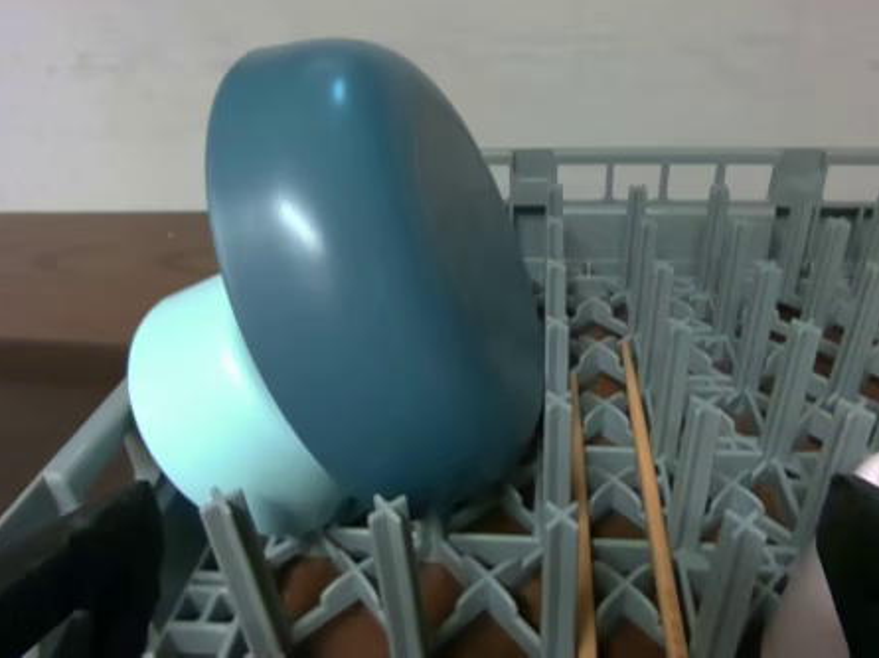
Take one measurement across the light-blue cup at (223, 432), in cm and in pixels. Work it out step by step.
Physical size ≈ 10.1 cm
Endpoints: (153, 309), (281, 532)
Size in pixels = √((281 - 153)² + (532 - 309)²) = 257 px
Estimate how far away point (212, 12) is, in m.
0.55
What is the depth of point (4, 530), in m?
0.18
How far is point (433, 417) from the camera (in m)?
0.20
